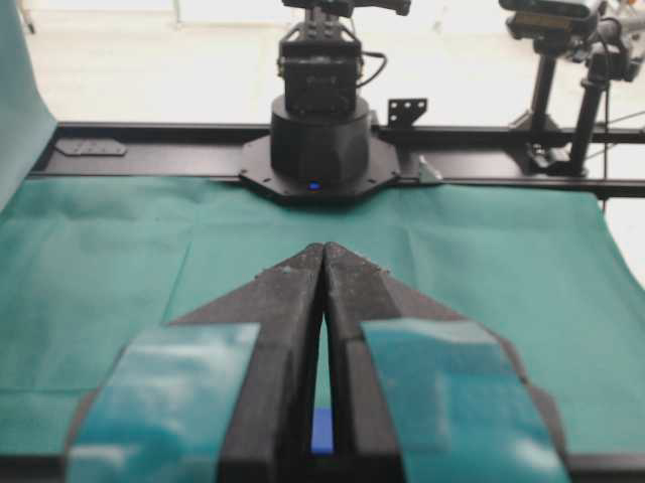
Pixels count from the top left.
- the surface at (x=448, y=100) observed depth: 2766 mm
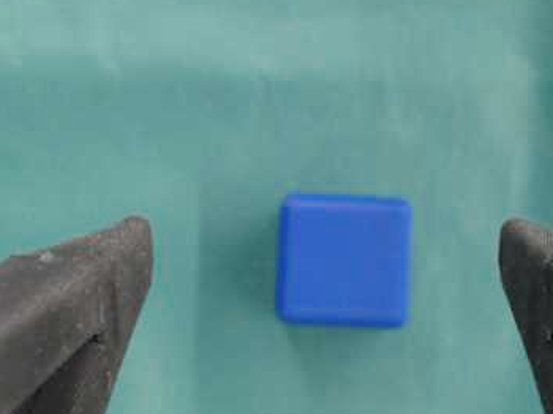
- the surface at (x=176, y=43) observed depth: 347 mm
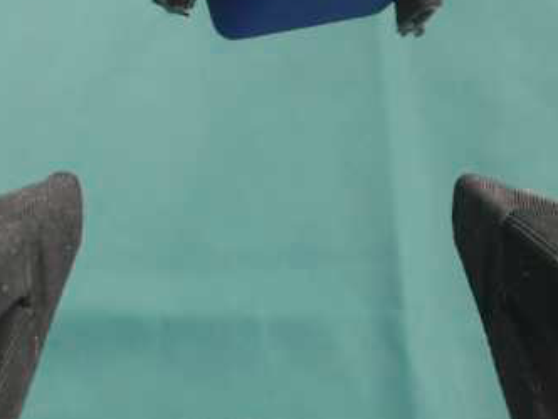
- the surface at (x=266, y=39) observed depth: 568 mm
